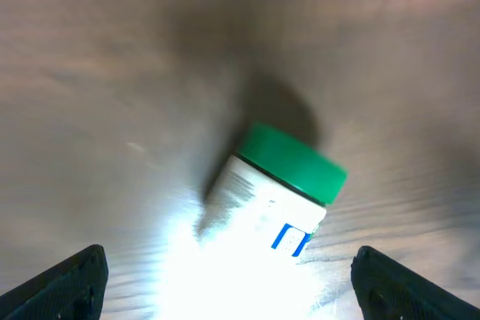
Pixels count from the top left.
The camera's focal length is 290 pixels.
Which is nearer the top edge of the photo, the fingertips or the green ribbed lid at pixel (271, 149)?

the green ribbed lid at pixel (271, 149)

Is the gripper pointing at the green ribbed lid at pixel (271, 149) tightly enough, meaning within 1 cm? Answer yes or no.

no

